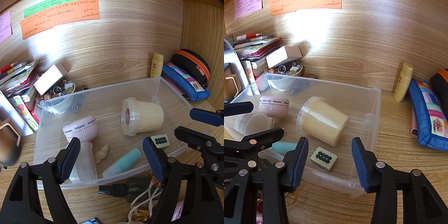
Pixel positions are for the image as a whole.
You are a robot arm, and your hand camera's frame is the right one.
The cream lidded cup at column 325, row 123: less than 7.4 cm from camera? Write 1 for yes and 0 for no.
0
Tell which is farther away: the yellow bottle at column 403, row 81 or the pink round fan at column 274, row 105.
the yellow bottle
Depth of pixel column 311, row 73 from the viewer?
approx. 35.9 cm
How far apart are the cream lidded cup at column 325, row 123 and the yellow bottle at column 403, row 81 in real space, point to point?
approx. 21.3 cm
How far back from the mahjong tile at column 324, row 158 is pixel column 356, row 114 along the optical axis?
approx. 7.9 cm
